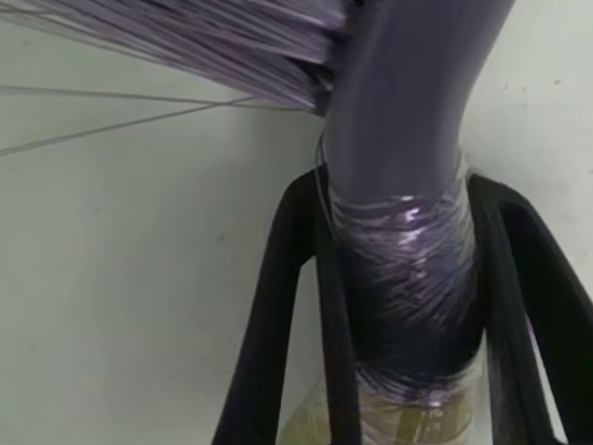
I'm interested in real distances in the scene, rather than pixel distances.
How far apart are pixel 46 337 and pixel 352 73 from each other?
80 millimetres

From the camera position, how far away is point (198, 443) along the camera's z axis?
0.505ft

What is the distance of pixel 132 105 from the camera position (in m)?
0.125

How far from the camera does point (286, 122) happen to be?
122 mm

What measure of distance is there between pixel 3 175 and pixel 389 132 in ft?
0.221

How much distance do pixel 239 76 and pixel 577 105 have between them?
0.049 metres

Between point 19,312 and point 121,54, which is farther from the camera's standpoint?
point 19,312

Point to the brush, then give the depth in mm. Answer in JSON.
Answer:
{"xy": [444, 1], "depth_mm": 95}

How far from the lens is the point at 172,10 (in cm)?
10.8

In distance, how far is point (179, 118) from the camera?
0.125 meters

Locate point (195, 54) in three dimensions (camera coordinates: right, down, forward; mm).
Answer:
(-14, -23, 112)

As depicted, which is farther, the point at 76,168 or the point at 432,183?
the point at 76,168

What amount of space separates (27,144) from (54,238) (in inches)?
0.66

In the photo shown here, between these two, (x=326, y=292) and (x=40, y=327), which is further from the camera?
(x=40, y=327)

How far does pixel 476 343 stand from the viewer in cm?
11.6

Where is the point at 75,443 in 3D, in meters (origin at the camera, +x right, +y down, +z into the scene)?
(-0.043, 0.043, 0.158)

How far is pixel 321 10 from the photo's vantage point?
4.07 inches

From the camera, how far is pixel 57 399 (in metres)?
0.154
